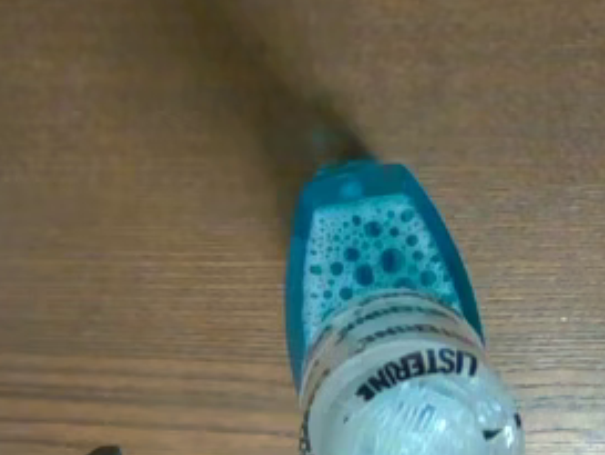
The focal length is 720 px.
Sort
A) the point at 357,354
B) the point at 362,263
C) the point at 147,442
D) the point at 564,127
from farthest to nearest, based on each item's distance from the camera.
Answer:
the point at 147,442 > the point at 564,127 > the point at 362,263 > the point at 357,354

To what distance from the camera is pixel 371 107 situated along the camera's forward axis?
0.265m

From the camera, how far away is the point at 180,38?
266 millimetres

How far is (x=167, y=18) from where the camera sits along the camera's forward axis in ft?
0.872

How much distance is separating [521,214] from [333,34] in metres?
0.097

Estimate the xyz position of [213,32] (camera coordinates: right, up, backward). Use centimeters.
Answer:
(-3.2, 7.2, -26.5)

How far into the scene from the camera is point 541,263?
26.7cm

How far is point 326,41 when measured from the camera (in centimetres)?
26.3

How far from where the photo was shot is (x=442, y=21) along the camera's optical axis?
260 mm

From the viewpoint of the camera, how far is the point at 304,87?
0.265m

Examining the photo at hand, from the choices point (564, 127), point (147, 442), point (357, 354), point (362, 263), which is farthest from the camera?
point (147, 442)

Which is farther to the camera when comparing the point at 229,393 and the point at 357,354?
the point at 229,393

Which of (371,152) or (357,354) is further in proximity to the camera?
(371,152)

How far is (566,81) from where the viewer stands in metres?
0.259

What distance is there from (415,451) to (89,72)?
215mm

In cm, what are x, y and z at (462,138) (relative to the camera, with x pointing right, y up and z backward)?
(6.0, 3.3, -26.4)

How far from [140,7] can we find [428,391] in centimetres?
21.2

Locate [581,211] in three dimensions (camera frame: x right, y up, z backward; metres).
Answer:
(0.105, 0.006, -0.264)

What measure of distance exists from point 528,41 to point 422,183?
6.5 centimetres

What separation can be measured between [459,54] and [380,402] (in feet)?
0.629

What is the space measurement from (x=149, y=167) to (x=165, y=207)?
0.016 m

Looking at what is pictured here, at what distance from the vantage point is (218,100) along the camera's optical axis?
26.8cm
